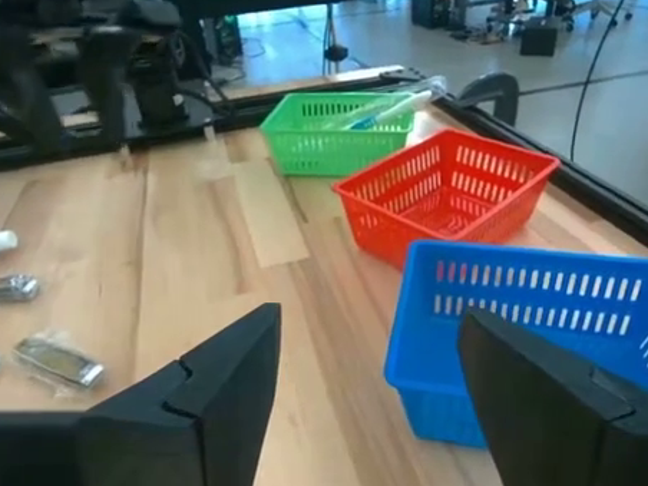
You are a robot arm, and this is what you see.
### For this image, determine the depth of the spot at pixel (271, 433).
Roughly 25.4 centimetres from the viewpoint.

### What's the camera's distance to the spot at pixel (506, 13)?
Maybe 399.7 centimetres.

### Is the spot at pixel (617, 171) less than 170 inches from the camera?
yes

